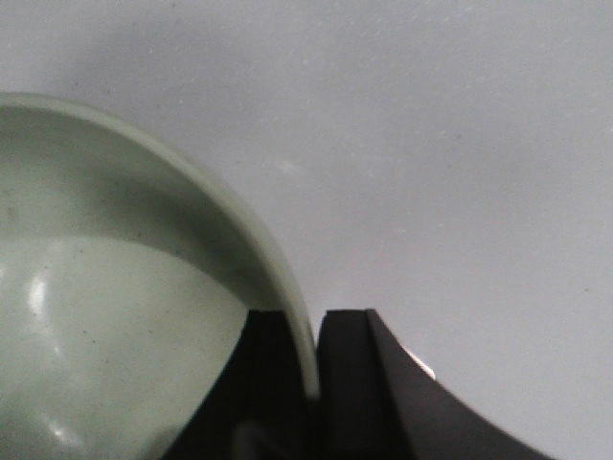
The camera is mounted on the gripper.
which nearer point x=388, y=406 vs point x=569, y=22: point x=388, y=406
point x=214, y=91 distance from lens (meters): 0.19
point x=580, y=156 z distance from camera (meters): 0.18
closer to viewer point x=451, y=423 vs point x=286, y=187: point x=451, y=423
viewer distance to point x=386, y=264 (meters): 0.19
